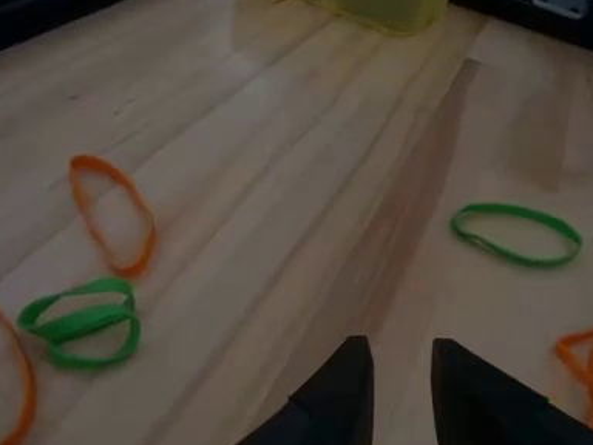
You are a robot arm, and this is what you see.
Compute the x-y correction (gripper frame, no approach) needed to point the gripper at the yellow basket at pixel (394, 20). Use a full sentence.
To line the gripper up with the yellow basket at pixel (394, 20) in its own frame, it should move 16 mm to the right and 115 mm up.
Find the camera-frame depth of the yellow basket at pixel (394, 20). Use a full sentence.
The range from the camera to the yellow basket is 409 mm.
